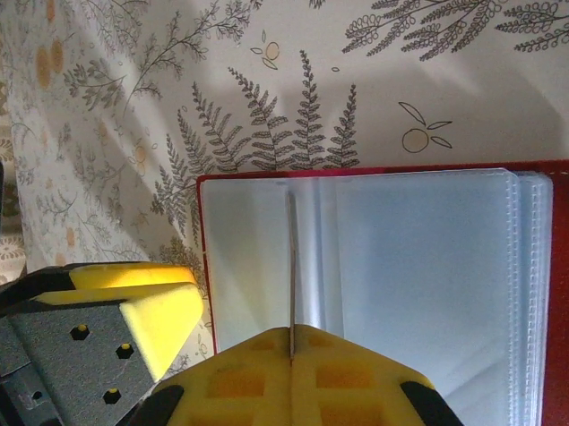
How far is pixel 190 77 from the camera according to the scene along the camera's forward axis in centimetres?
18.5

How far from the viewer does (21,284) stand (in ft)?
0.553

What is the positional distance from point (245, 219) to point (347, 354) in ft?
0.294

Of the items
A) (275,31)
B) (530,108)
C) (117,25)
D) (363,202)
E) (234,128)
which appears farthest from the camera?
(117,25)

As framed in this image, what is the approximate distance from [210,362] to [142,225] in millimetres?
189

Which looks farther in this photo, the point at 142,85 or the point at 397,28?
the point at 142,85

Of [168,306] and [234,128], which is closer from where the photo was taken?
[168,306]

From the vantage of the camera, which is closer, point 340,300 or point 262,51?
point 340,300

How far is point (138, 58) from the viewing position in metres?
0.217

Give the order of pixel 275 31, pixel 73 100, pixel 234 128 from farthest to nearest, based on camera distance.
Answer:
pixel 73 100 > pixel 234 128 > pixel 275 31

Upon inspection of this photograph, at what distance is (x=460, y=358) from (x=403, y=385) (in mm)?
53

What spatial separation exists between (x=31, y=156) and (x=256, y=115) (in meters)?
0.355

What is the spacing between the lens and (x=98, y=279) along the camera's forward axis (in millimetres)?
182

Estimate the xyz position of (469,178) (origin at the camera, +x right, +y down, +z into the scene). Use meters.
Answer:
(0.051, -0.010, 0.096)

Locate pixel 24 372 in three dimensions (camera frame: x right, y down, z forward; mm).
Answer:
(-93, 57, 124)

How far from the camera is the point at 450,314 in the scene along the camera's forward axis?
10.4 cm

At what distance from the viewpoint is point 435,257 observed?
0.342ft

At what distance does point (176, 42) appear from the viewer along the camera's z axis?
18.9 cm

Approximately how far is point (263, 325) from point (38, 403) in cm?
8.7

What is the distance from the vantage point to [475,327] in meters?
0.100

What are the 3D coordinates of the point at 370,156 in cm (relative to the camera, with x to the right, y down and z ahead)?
(3.1, -2.0, 12.4)

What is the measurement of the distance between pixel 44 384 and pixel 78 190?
22.6 cm

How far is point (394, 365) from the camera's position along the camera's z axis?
2.72 inches
